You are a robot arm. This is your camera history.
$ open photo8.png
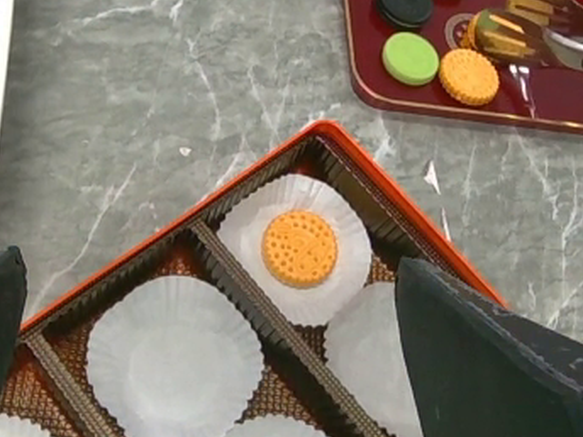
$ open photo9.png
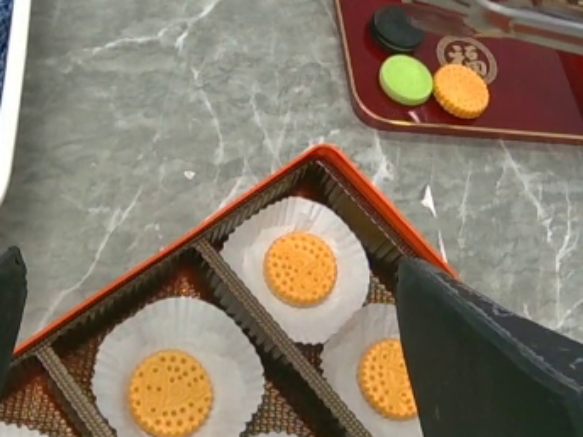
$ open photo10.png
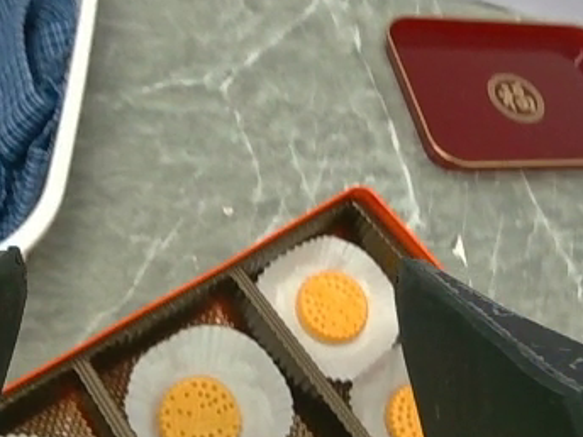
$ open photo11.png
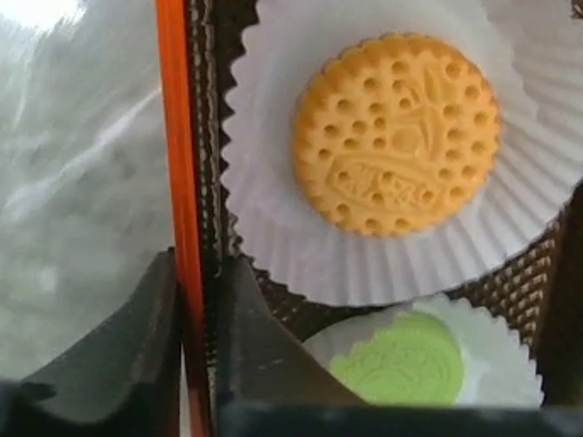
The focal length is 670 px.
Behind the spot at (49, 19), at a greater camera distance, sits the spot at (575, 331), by 55 mm.
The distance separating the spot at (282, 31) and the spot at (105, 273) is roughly 80 mm.
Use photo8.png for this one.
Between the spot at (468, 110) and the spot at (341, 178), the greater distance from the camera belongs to the spot at (468, 110).
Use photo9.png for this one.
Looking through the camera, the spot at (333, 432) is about 366 mm away.
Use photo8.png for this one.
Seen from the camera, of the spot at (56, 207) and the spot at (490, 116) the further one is the spot at (490, 116).
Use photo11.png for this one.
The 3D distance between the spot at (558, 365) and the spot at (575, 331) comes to 15 mm.
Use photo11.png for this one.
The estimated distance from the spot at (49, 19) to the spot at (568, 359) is 168 mm.
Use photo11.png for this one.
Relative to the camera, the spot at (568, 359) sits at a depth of 199 mm.
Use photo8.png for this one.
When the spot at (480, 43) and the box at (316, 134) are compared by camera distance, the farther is the spot at (480, 43).
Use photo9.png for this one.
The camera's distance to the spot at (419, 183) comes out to 502 mm.
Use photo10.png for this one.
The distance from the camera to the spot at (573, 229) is 552 mm.
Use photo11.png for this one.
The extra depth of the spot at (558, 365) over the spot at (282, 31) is 60 mm.
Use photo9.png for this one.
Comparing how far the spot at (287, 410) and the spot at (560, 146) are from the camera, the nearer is the spot at (287, 410).
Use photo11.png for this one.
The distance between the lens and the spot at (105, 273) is 176 mm.
